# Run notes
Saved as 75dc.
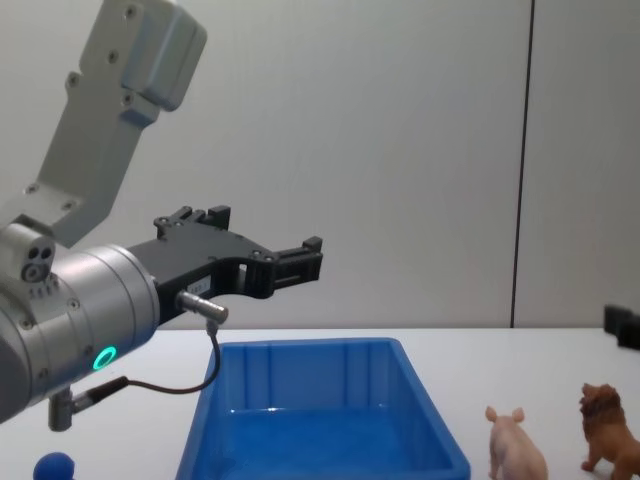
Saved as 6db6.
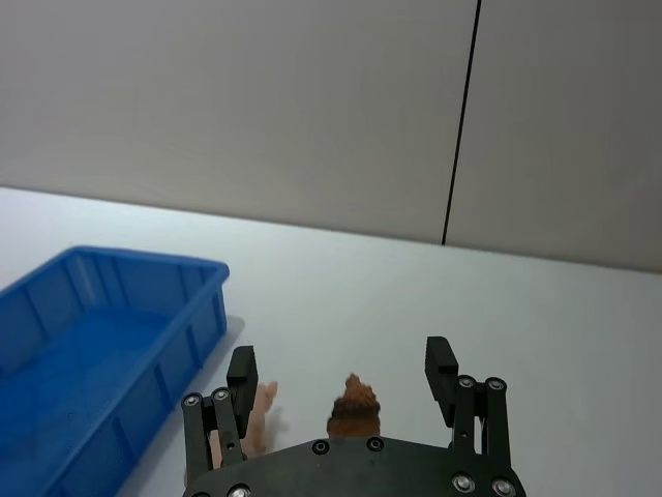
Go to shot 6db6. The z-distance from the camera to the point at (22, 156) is 70.3 cm.
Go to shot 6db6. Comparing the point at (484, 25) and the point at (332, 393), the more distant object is the point at (484, 25).
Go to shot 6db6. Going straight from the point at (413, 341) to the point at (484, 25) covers 34.1 cm.
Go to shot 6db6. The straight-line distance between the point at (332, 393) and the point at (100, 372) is 20.8 cm.
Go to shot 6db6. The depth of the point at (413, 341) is 40.3 cm.
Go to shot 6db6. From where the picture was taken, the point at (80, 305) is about 42.3 cm away.
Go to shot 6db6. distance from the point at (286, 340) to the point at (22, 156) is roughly 62.6 cm
